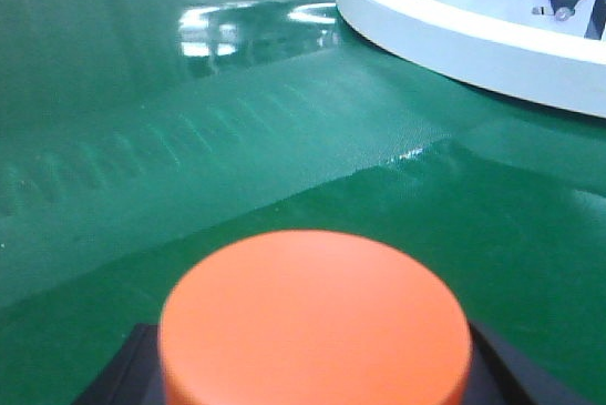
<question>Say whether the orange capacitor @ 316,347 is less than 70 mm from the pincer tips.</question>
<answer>yes</answer>
